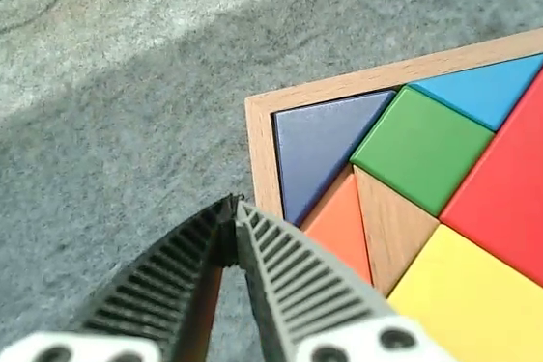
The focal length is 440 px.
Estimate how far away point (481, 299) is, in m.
0.134
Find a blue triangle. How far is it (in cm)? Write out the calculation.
Location: (483, 88)
Opposite edges: (478, 67), (492, 131)
Apparent span = sqrt((492 - 478)**2 + (131 - 67)**2) = 66 px
Real span ~ 2.4 cm
Distance = focal length * real span / apparent span = 440 * 2.4 / 66 = 16.0 cm
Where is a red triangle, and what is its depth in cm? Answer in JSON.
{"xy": [521, 192], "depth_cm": 14.0}
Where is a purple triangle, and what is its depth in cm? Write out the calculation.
Location: (317, 139)
Opposite edges: (277, 112), (348, 160)
Apparent span = sqrt((348 - 277)**2 + (160 - 112)**2) = 86 px
Real span ~ 3.4 cm
Distance = focal length * real span / apparent span = 440 * 3.4 / 86 = 17.4 cm
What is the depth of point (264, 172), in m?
0.168
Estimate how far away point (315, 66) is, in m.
0.186
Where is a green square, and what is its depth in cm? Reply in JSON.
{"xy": [426, 148], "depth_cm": 15.3}
